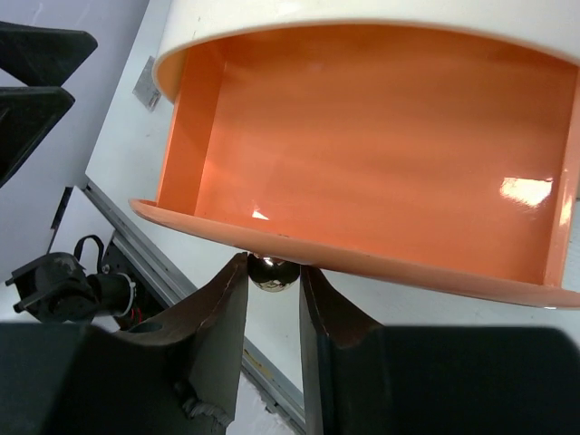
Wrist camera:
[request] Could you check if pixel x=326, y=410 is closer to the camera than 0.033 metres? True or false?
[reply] false
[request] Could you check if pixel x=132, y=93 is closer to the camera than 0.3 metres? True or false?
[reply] false
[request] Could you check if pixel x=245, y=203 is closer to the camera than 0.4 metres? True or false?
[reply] true
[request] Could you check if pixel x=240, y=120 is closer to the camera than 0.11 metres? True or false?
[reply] false
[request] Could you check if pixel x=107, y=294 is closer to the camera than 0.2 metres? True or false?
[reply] false
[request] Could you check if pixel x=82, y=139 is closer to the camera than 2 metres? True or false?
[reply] true
